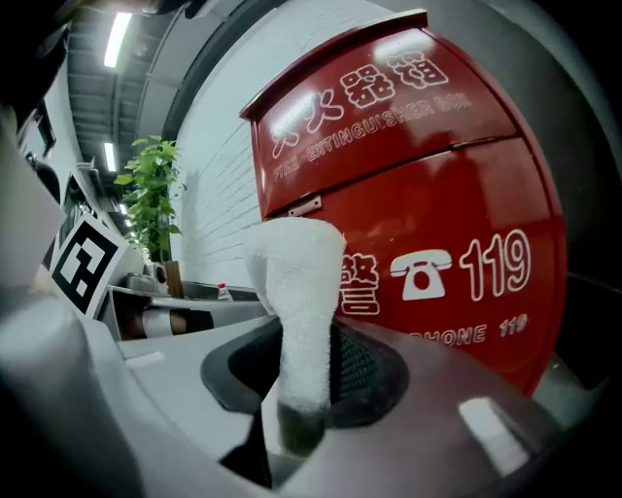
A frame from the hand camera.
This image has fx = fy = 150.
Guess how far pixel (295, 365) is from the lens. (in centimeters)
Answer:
roughly 6.9 centimeters
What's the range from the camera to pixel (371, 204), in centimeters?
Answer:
roughly 12.1 centimeters
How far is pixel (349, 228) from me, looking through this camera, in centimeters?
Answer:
roughly 13.3 centimeters
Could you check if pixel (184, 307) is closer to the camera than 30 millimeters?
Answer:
no
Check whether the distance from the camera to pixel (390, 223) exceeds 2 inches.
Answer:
yes
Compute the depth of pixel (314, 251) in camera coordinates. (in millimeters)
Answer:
roughly 82 millimeters
